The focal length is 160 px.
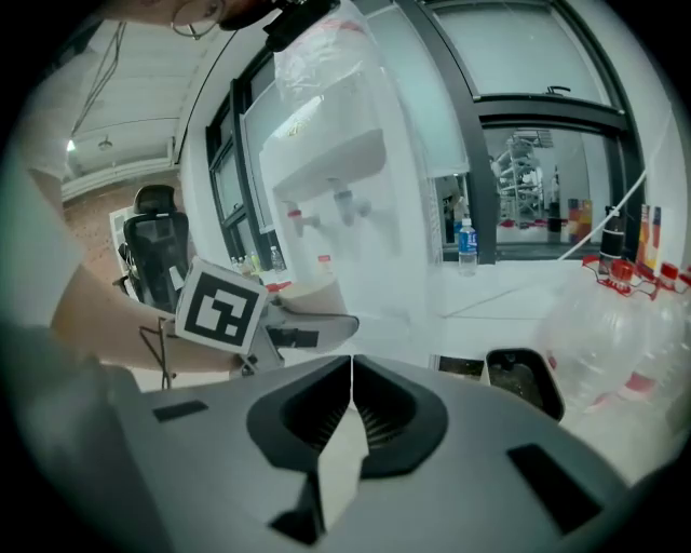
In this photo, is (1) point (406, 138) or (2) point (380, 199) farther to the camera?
(2) point (380, 199)

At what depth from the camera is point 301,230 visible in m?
0.27

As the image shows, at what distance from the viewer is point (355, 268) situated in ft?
0.94

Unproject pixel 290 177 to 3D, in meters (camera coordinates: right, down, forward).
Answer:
(-0.103, -0.170, 0.248)

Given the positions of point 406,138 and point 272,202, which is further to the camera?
point 272,202

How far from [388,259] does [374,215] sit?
0.07 meters

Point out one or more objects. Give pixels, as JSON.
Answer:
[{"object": "dark bin", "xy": [523, 380]}, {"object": "dispenser", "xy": [336, 204]}]

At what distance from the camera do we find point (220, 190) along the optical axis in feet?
5.44

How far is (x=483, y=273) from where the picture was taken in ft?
1.72

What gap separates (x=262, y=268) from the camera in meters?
1.50

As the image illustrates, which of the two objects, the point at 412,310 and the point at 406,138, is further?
the point at 412,310

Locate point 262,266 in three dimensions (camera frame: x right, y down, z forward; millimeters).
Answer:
(-857, -96, 1485)

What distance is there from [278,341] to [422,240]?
0.20 m

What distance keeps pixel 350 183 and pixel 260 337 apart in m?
0.24

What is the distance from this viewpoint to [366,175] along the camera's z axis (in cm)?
21.2

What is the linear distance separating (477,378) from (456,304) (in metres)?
0.34

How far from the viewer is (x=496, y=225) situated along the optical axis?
500mm

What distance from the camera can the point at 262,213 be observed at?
1.34 metres
